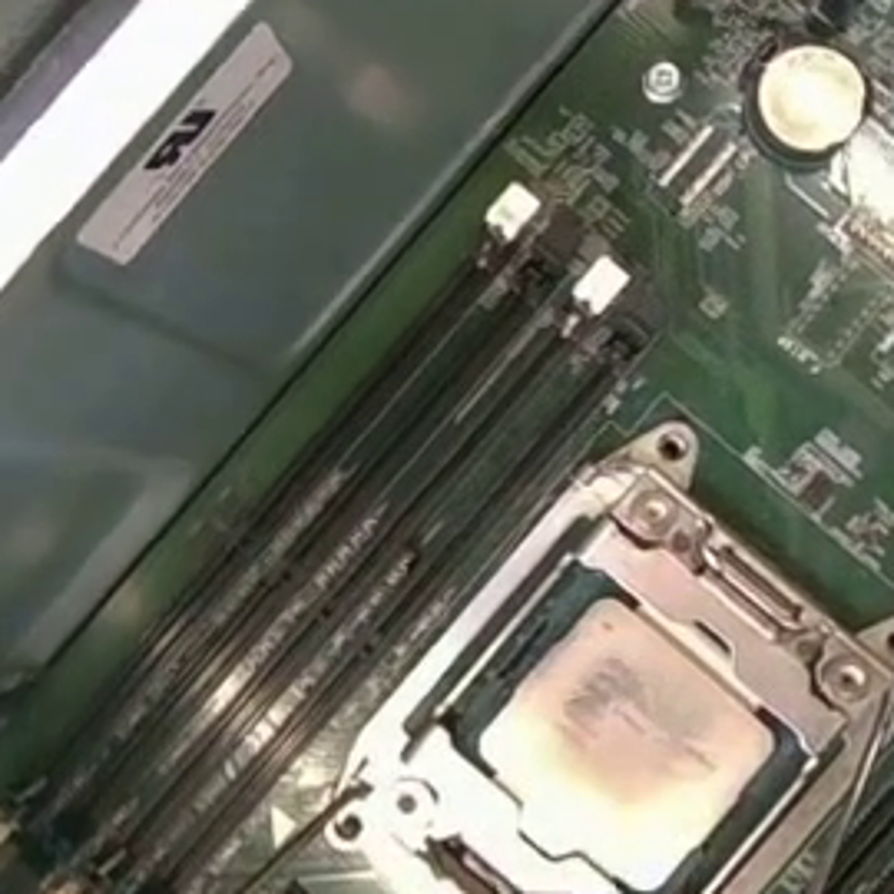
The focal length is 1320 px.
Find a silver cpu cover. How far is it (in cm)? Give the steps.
Location: (637, 716)
Endpoints: (467, 599), (782, 872)
Apparent size = sqrt((782 - 467)^2 + (872 - 599)^2) = 417 px
True size ≈ 7.7 cm
Depth = focal length * true size / apparent size = 1320 * 7.7 / 417 = 24.4 cm
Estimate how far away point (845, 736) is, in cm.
24.2
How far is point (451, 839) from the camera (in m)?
0.243
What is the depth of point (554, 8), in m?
0.225
